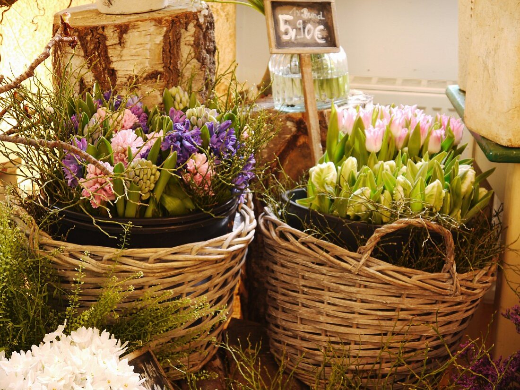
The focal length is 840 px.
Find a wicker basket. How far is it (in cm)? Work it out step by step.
Pixel: (160, 275)
Endpoints: (30, 242), (235, 287)
Size in pixels = √((235 - 30)² + (287 - 242)²) = 210 px
True size ≈ 35.9 cm
Depth = focal length · true size / size in pixels = 840 · 35.9 / 210 = 143.6 cm
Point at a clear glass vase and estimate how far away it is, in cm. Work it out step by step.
Pixel: (322, 76)
Endpoints: (273, 83), (348, 77)
Size in pixels = √((348 - 273)² + (83 - 77)²) = 75 px
True size ≈ 17.2 cm
Depth = focal length · true size / size in pixels = 840 · 17.2 / 75 = 192.6 cm
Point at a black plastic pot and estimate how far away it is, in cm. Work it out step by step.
Pixel: (147, 228)
Endpoints: (54, 232), (232, 224)
Size in pixels = √((232 - 54)² + (232 - 224)²) = 178 px
True size ≈ 30.5 cm
Depth = focal length · true size / size in pixels = 840 · 30.5 / 178 = 143.9 cm
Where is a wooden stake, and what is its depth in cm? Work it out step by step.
Pixel: (311, 108)
Endpoints: (303, 54), (317, 162)
Size in pixels = √((317 - 303)² + (162 - 54)²) = 109 px
True size ≈ 23.1 cm
Depth = focal length · true size / size in pixels = 840 · 23.1 / 109 = 178.0 cm
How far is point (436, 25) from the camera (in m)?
2.332
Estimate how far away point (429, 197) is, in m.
1.480
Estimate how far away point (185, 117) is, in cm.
148.5
